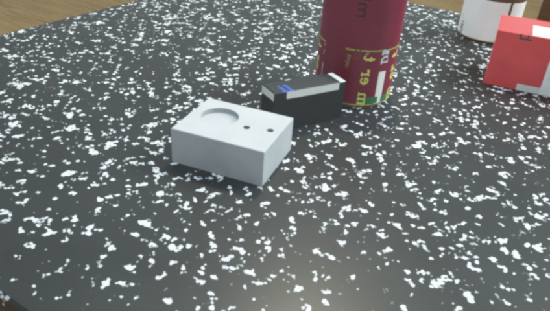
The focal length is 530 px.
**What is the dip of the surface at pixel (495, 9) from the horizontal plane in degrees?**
90°

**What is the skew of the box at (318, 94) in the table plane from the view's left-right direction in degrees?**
30°

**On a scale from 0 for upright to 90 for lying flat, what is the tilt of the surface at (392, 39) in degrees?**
0°

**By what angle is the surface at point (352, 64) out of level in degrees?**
90°

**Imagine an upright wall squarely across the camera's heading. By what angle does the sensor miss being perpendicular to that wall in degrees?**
59°

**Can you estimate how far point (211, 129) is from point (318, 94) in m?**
0.110 m

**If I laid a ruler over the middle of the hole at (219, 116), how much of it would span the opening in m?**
0.029 m

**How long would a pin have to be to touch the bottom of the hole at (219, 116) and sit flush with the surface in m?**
0.004 m

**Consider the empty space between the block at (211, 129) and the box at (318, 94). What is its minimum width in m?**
0.017 m

